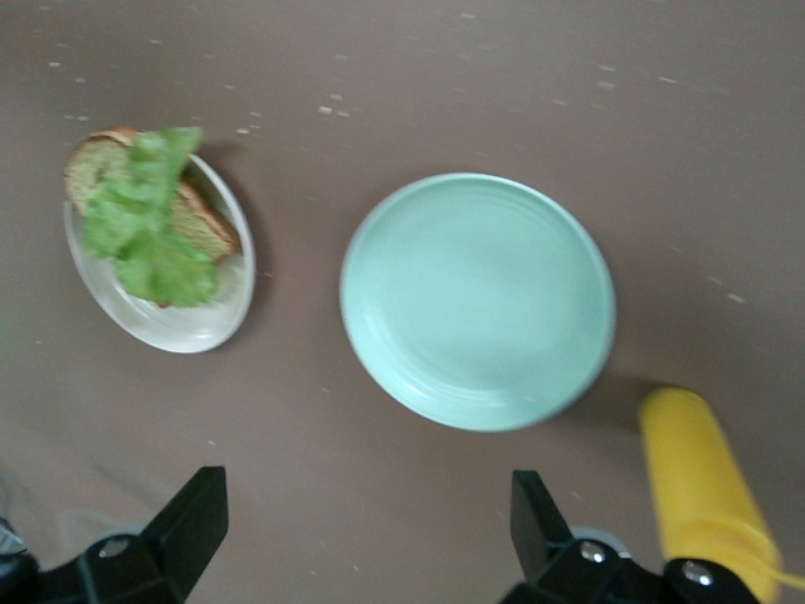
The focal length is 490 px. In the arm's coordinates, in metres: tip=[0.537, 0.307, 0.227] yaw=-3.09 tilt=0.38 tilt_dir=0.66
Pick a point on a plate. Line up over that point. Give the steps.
Plate: at (479, 296)
Going straight down, the gripper lands at: (482, 288)
Error right in the picture ≈ -0.001 m
Error up in the picture ≈ -0.006 m
Picture right, in the arm's axes = (cos(yaw), sin(yaw)) = (cos(-3.09), sin(-3.09)) = (-0.999, -0.052)
Picture up, in the arm's axes = (-sin(yaw), cos(yaw)) = (0.052, -0.999)
Move = error right × picture right + error up × picture up = -0.001 × (-0.999, -0.052) + (-0.006) × (0.052, -0.999) = (0.001, 0.006) m
Target = tip + move = (0.537, 0.307) + (0.001, 0.006) = (0.538, 0.313) m
Length of the move = √(0.001² + 0.006²) = 0.006 m
Already lined up (within 0.02 m)? 0.006 < 0.02, so yes
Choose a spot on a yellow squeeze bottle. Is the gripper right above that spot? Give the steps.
Yellow squeeze bottle: at (708, 515)
Going straight down, the gripper lands at: (482, 288)
Error right in the picture ≈ 0.137 m
Error up in the picture ≈ -0.069 m
Picture right, in the arm's axes = (cos(yaw), sin(yaw)) = (cos(-3.09), sin(-3.09)) = (-0.999, -0.052)
Picture up, in the arm's axes = (-sin(yaw), cos(yaw)) = (0.052, -0.999)
Move = error right × picture right + error up × picture up = 0.137 × (-0.999, -0.052) + (-0.069) × (0.052, -0.999) = (-0.140, 0.062) m
Target = tip + move = (0.537, 0.307) + (-0.140, 0.062) = (0.397, 0.369) m
Length of the move = √((-0.140)² + 0.062²) = 0.153 m
Lined up (within 0.02 m)? 0.153 ≥ 0.02, so no
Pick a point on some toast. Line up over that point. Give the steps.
Toast: at (98, 157)
Going straight down, the gripper lands at: (482, 288)
Error right in the picture ≈ -0.308 m
Error up in the picture ≈ 0.097 m
Picture right, in the arm's axes = (cos(yaw), sin(yaw)) = (cos(-3.09), sin(-3.09)) = (-0.999, -0.052)
Picture up, in the arm's axes = (-sin(yaw), cos(yaw)) = (0.052, -0.999)
Move = error right × picture right + error up × picture up = -0.308 × (-0.999, -0.052) + 0.097 × (0.052, -0.999) = (0.313, -0.081) m
Target = tip + move = (0.537, 0.307) + (0.313, -0.081) = (0.850, 0.226) m
Length of the move = √(0.313² + (-0.081)²) = 0.323 m
Already lined up (within 0.02 m)? 0.323 ≥ 0.02, so no
